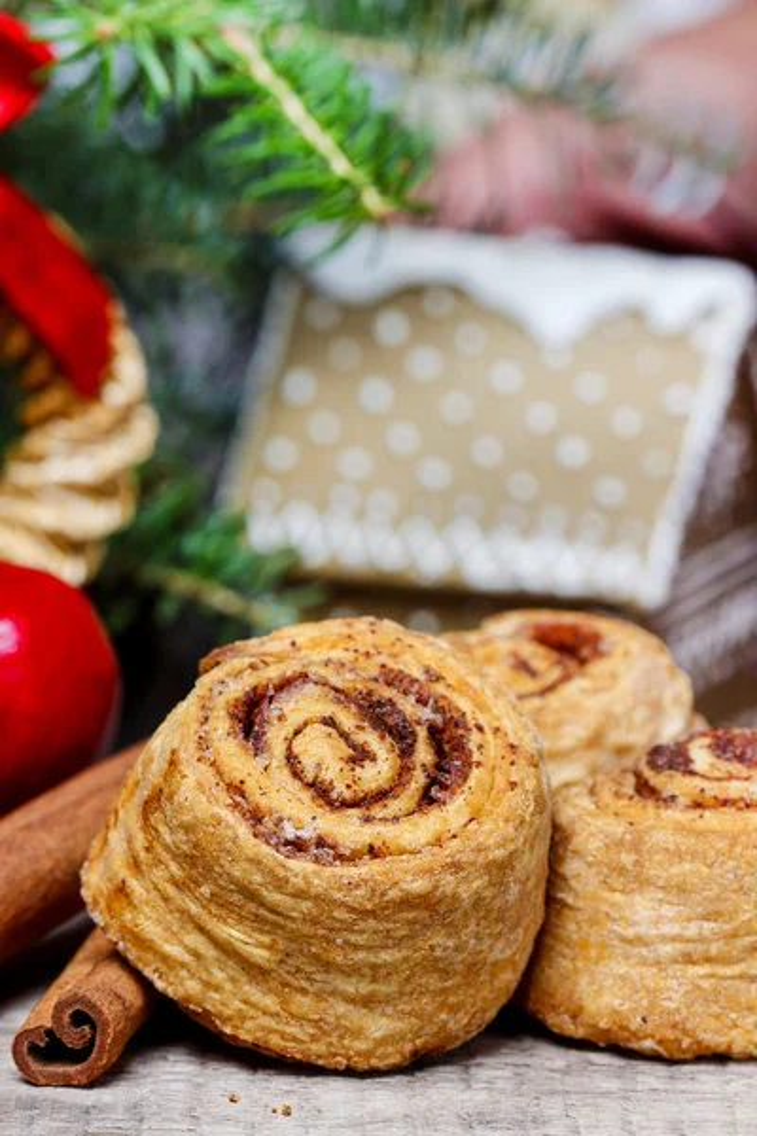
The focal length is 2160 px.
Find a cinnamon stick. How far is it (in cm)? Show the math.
Pixel: (84, 1017)
Edges: (33, 1083), (125, 962)
Span in the image = √((125 − 33)² + (1083 − 962)²) = 152 px
Real span ≈ 1.9 cm
Distance from the camera = focal length × real span ÷ span in the image = 2160 × 1.9 ÷ 152 = 27.0 cm
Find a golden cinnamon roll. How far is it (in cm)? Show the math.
Pixel: (334, 847)
Edges: (133, 960), (534, 733)
Span in the image = √((534 − 133)² + (960 − 733)²) = 461 px
Real span ≈ 5.9 cm
Distance from the camera = focal length × real span ÷ span in the image = 2160 × 5.9 ÷ 461 = 27.6 cm
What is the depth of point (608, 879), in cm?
28.9
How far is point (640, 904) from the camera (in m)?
0.286
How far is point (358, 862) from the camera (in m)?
0.266
